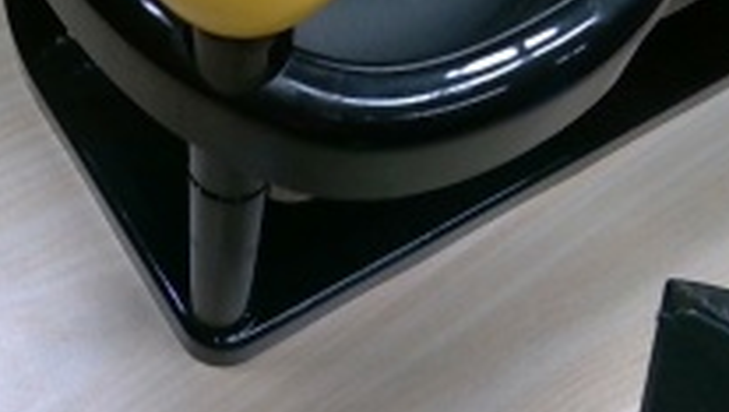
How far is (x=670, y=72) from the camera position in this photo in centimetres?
27.2

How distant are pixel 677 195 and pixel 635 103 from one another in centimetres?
3.2

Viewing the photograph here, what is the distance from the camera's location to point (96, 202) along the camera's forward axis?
0.217 metres

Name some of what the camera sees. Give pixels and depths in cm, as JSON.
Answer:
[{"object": "black tray", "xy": [470, 44], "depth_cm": 12.9}]

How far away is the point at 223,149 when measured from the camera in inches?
4.91

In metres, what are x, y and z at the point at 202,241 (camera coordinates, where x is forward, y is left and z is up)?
(0.158, 0.034, -0.007)

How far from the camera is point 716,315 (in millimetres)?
91

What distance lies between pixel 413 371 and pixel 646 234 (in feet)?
0.289

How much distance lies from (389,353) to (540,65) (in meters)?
0.107

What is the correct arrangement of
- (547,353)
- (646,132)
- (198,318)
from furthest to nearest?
1. (646,132)
2. (547,353)
3. (198,318)

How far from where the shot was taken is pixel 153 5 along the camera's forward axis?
0.112 meters

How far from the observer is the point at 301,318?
0.207 meters

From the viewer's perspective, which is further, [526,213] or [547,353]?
[526,213]

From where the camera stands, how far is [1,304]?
0.198 meters

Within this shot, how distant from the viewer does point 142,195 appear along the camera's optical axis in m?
0.211

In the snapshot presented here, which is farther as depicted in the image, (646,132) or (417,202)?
(646,132)

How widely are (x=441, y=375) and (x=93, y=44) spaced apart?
13.4 centimetres

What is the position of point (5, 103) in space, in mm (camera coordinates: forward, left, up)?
(231, 114, 33)
